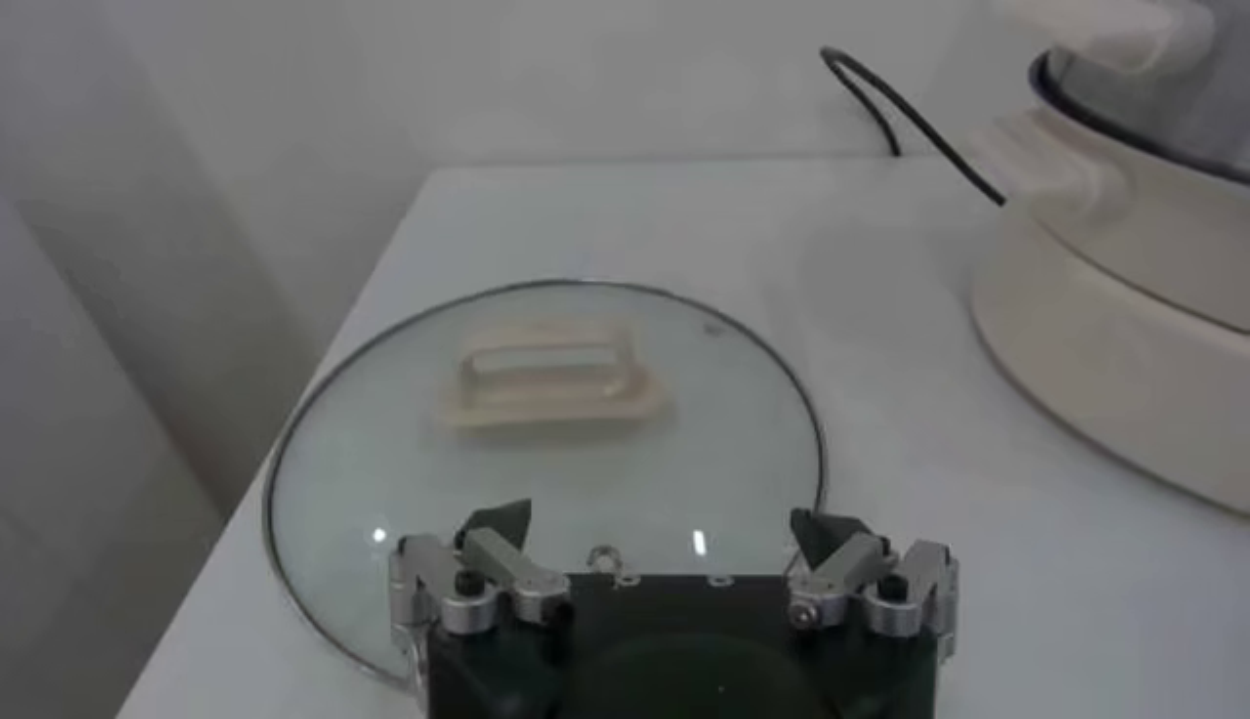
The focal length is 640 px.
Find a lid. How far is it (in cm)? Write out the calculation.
Position in the image: (588, 397)
Endpoints: (266, 537), (797, 384)
Size in the image = √((797 - 266)² + (537 - 384)²) = 553 px
Real size ≈ 28.0 cm
Distance = focal length × real size / size in the image = 640 × 28.0 / 553 = 32.4 cm
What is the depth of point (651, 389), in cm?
32.2
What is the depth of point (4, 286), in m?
0.48
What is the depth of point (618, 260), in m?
0.48
